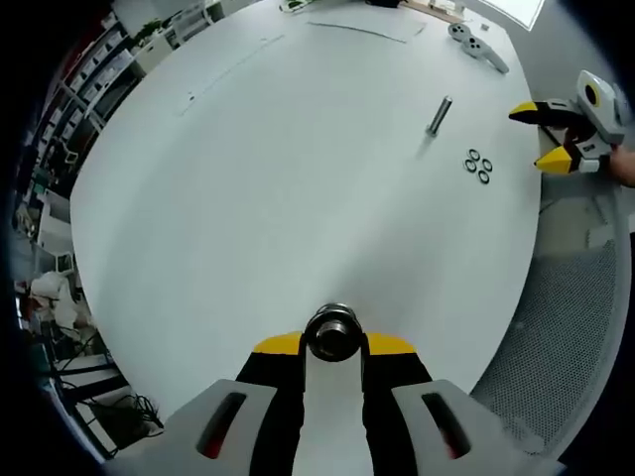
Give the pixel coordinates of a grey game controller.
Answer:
(478, 45)

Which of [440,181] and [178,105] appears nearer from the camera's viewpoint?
[440,181]

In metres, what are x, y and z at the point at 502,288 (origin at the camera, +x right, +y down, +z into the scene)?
(0.193, 0.052, 0.172)

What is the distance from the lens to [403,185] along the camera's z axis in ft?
0.654

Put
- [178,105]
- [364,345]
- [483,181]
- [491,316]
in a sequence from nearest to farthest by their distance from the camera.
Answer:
[364,345], [491,316], [483,181], [178,105]

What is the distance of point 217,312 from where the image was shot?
0.185 meters

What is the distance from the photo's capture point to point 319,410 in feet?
0.529

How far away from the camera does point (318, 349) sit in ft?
0.388

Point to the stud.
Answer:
(439, 115)

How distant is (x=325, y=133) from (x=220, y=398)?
24.5 centimetres

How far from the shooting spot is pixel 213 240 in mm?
199

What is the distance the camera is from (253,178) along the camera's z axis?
21.0cm

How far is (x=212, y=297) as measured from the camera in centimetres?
18.8

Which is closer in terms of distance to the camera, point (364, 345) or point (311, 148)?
point (364, 345)

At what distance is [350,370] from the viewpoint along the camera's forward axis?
0.554 feet

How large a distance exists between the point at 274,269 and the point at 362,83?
271mm

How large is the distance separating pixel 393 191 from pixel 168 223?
0.886 feet

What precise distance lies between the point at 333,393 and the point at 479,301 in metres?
0.174

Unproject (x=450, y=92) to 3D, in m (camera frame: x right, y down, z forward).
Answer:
(0.190, -0.234, 0.227)
